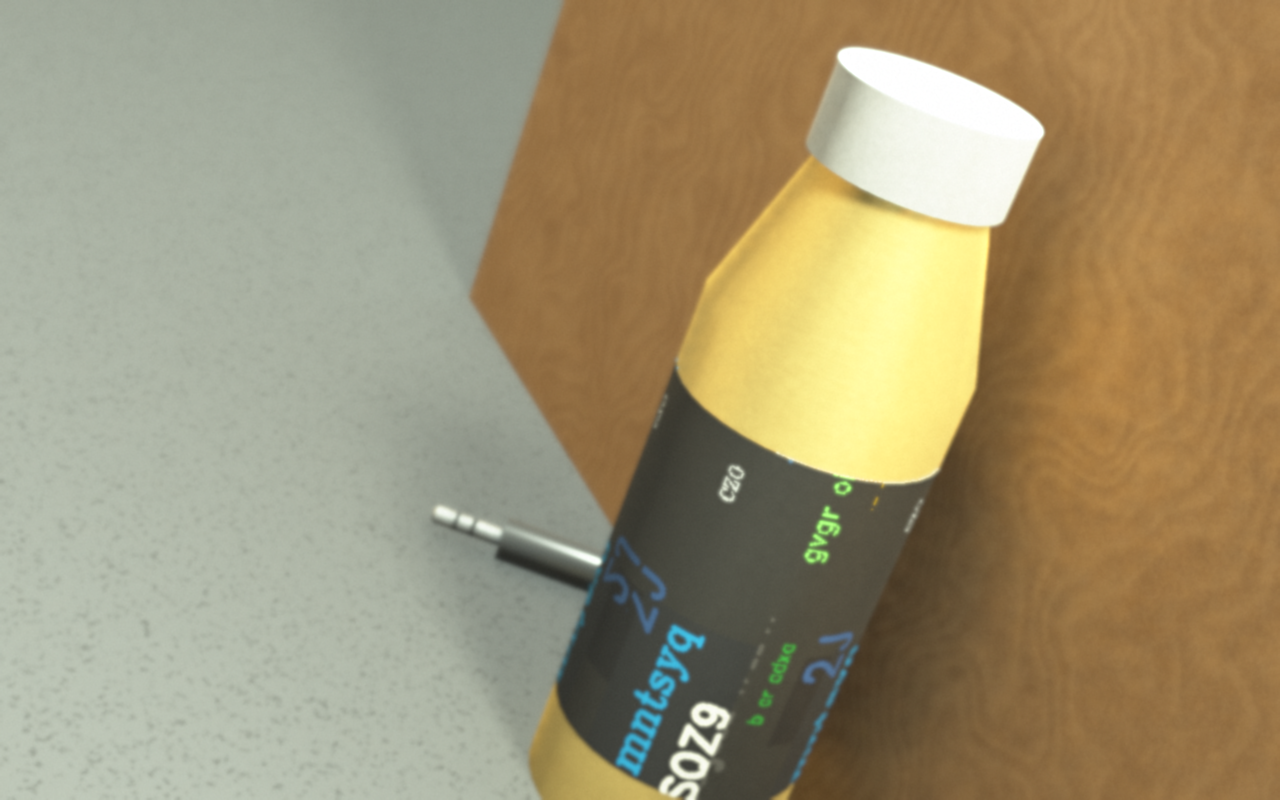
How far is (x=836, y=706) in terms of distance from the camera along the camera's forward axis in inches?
11.73

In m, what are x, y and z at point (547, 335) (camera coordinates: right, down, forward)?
(-0.021, -0.015, 0.413)

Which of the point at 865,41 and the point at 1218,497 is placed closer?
the point at 1218,497

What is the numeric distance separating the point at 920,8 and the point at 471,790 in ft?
0.482

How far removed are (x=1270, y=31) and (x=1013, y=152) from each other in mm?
35

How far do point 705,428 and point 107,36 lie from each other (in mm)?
354

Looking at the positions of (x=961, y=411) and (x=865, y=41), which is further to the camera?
(x=865, y=41)

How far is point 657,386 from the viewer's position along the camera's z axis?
0.364m

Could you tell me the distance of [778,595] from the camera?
259 millimetres

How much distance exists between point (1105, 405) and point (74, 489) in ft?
0.595

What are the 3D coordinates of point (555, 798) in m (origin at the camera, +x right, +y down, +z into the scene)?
(-0.013, 0.063, 0.284)

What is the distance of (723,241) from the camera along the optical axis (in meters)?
0.347

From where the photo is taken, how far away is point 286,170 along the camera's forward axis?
495 millimetres

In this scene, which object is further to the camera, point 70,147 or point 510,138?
point 510,138

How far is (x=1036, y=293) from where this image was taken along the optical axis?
265 millimetres

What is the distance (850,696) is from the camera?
295 millimetres

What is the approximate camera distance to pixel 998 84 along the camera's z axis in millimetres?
278

